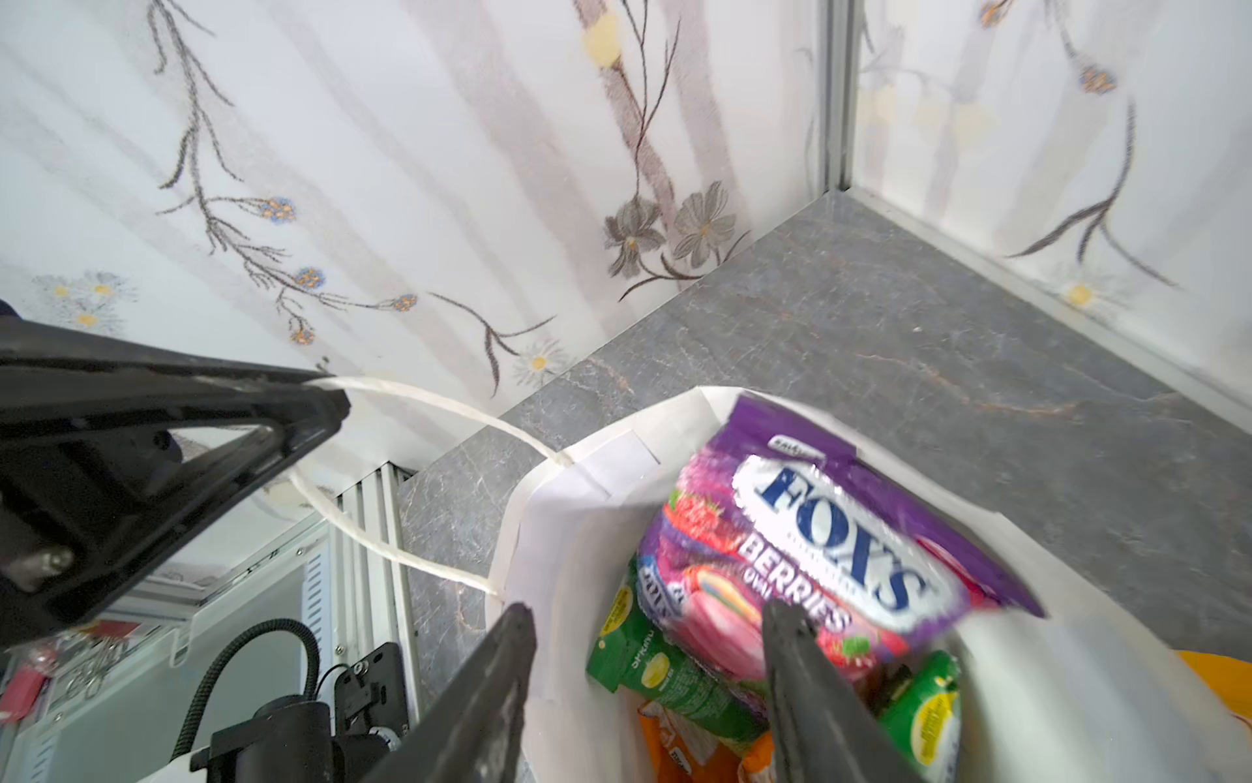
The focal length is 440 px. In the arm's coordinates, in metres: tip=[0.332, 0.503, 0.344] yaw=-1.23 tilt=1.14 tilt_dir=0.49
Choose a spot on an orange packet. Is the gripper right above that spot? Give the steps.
Orange packet: pixel (688, 754)
Going straight down, the gripper lands at: (746, 699)
Error right in the picture ~ -0.042 m
Error up in the picture ~ -0.023 m
Picture right, in the arm's axes = (cos(yaw), sin(yaw)) = (cos(-1.23), sin(-1.23)) = (0.334, -0.942)
Picture up, in the arm's axes = (-sin(yaw), cos(yaw)) = (0.942, 0.334)
Move = error right * picture right + error up * picture up = -0.042 * (0.334, -0.942) + (-0.023) * (0.942, 0.334) = (-0.036, 0.032) m
Target = tip + move = (0.332, 0.503) + (-0.036, 0.032) = (0.296, 0.535) m
Distance to move = sqrt((-0.036)**2 + 0.032**2) = 0.048 m
Lined up (within 0.02 m)? 0.048 >= 0.02, so no
